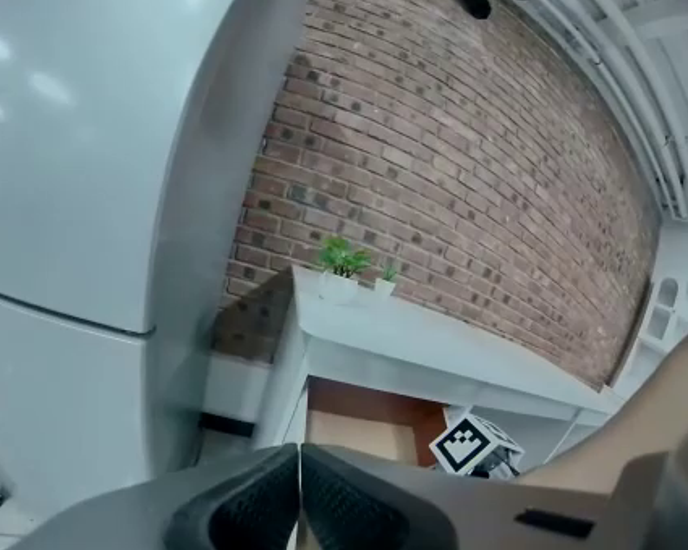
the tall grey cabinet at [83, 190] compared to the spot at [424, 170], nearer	The tall grey cabinet at [83, 190]
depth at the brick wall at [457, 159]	90.0 cm
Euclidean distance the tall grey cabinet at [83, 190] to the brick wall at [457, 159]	105.7 cm
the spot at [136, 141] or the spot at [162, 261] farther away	The spot at [162, 261]
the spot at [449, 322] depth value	77.4 cm
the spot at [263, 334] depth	81.4 cm
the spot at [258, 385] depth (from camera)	79.7 cm
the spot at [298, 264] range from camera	81.4 cm
